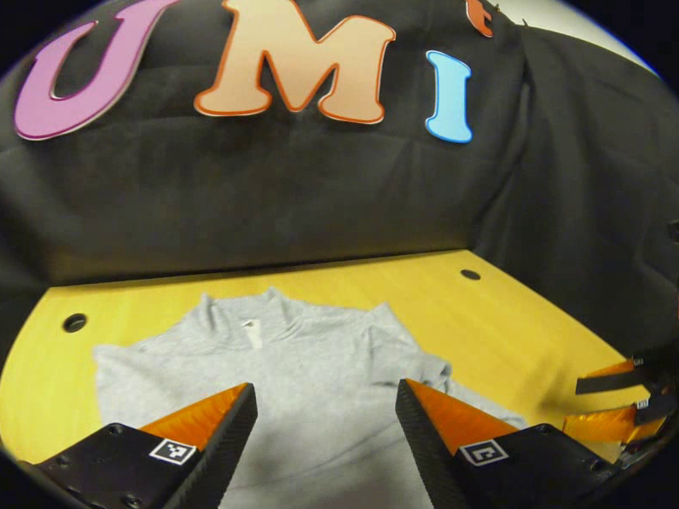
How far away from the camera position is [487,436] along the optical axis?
0.225 ft

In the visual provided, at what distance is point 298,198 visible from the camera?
1.472 ft

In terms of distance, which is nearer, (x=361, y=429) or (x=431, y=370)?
(x=361, y=429)

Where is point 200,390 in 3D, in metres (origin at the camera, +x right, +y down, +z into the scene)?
(-0.145, 0.161, 0.226)

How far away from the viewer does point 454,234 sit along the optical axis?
67.7 centimetres

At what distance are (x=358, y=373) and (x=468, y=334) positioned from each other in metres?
0.211

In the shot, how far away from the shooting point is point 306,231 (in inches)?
19.12

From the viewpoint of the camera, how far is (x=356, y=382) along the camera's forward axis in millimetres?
278

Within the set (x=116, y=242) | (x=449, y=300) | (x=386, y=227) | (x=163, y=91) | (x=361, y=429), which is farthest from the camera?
(x=386, y=227)

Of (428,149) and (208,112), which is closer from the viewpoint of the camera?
(208,112)

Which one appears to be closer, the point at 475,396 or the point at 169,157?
the point at 475,396

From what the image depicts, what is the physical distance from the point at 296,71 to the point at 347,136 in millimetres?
160

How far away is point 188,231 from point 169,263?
0.246ft

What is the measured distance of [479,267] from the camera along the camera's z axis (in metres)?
0.666

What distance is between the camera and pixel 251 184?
40.1 centimetres

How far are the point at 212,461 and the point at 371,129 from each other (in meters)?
0.522

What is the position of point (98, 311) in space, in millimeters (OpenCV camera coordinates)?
(-381, 94, 297)

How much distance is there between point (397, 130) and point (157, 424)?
0.560 metres

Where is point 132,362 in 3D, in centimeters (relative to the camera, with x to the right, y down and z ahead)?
(-24.3, 14.0, 22.8)

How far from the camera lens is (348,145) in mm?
441

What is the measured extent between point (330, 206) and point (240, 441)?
0.440m

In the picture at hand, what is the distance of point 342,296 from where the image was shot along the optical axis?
45.7 cm

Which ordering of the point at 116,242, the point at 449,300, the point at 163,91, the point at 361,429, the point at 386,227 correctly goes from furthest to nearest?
the point at 386,227
the point at 449,300
the point at 116,242
the point at 163,91
the point at 361,429
